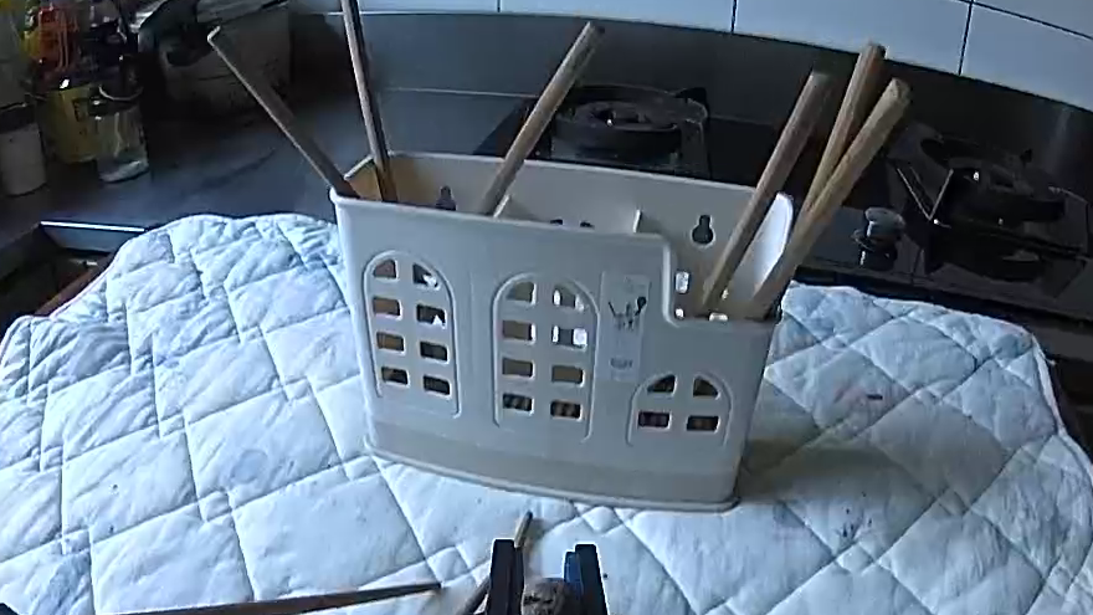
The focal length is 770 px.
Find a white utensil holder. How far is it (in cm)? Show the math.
Pixel: (532, 350)
Edges: (351, 309), (766, 352)
Size in the image = √((766 - 351)² + (352 - 309)²) = 417 px
Physical size ≈ 18.6 cm
Depth = focal length × physical size / size in the image = 770 × 18.6 / 417 = 34.3 cm
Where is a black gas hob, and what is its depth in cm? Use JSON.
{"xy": [953, 221], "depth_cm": 70.3}
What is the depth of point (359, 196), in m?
0.341
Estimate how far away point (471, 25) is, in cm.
100.0
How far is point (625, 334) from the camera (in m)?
0.314
